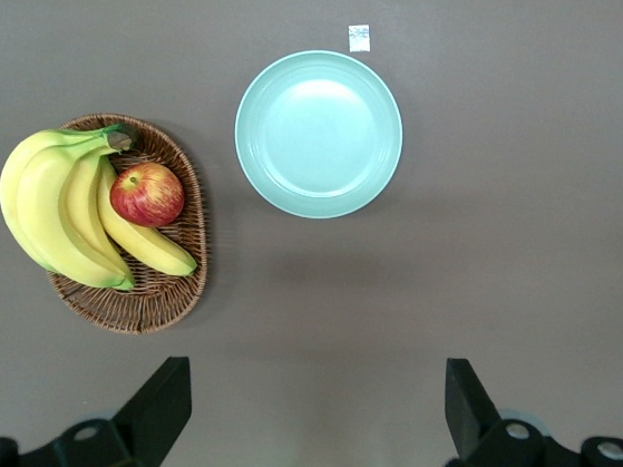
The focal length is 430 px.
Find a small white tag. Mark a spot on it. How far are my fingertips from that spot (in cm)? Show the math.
Where the fingertips would meet: pixel (319, 367), depth ≈ 16.4 cm
Small white tag: pixel (360, 37), depth ≈ 51.0 cm
Forward = object depth - fingertip depth = 51.0 - 16.4 = 34.6 cm
Right of the fingertips ≈ 2.7 cm
Down from the fingertips ≈ -26.0 cm
Total distance = √(forward² + right² + down²) = √(34.6² + 2.7² + (-26.0)²) = 43.4 cm
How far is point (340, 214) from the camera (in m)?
0.529
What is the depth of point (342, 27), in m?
0.508
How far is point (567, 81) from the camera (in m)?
0.521
